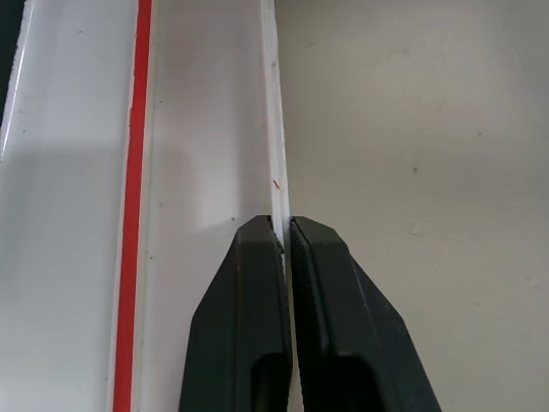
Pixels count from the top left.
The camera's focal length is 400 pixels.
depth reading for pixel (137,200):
0.11 m
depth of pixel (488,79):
0.12 m
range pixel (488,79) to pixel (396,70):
0.03 m
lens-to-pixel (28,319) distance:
0.10 m
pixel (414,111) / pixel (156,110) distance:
0.08 m
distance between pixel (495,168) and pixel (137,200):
0.10 m
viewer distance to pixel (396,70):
0.13 m
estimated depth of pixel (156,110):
0.12 m
